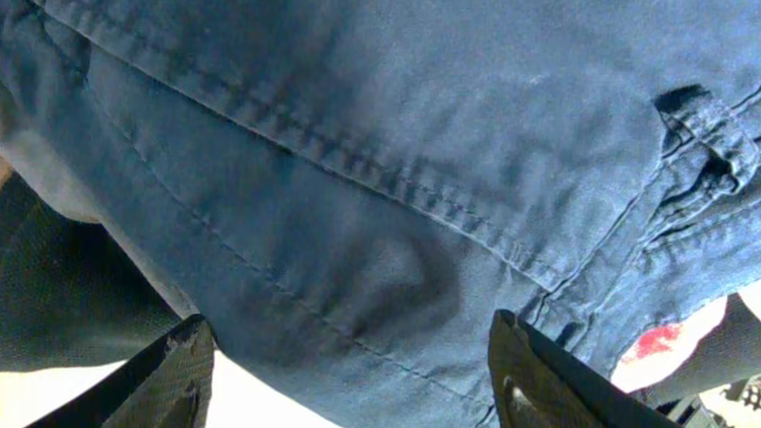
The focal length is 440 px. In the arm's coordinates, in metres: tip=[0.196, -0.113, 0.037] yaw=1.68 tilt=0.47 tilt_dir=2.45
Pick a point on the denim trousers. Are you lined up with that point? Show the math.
Denim trousers: pixel (393, 140)
Going straight down, the gripper lands at: (325, 320)
Offset right in the picture: about 0.018 m
Offset up in the picture: about 0.044 m
Picture right, in the arm's axes = (cos(yaw), sin(yaw)) = (cos(1.68), sin(1.68)) = (-0.109, 0.994)
Picture up, in the arm's axes = (-sin(yaw), cos(yaw)) = (-0.994, -0.109)
Move = offset right * picture right + offset up * picture up = 0.018 * (-0.109, 0.994) + 0.044 * (-0.994, -0.109) = (-0.046, 0.013) m
New position = tip + move = (0.196, -0.113) + (-0.046, 0.013) = (0.150, -0.100) m
Length of the move = sqrt((-0.046)^2 + 0.013^2) = 0.048 m
Lined up (within 0.02 m)? 0.048 >= 0.02, so no
